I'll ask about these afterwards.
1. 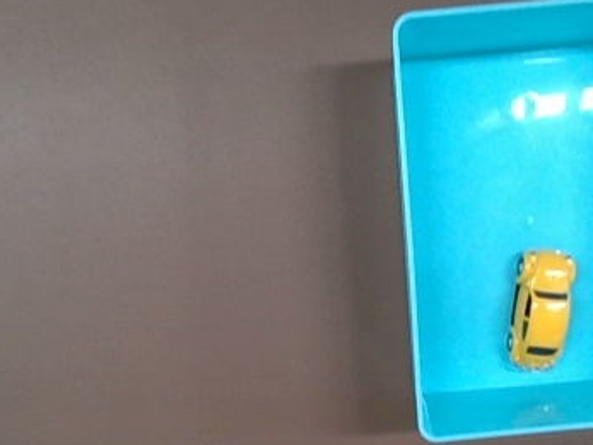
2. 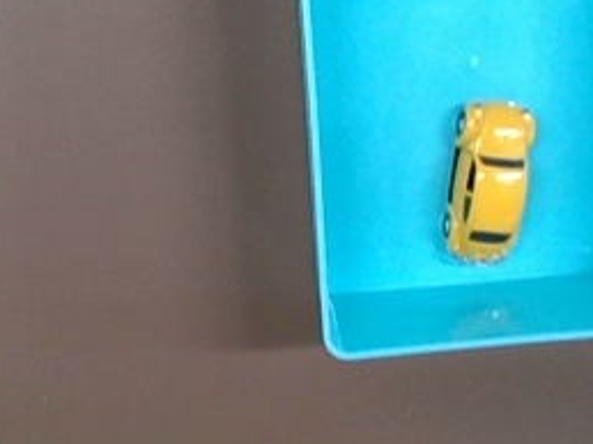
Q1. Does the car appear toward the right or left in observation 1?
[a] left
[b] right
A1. b

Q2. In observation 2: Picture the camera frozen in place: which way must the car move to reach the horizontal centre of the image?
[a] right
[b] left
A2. b

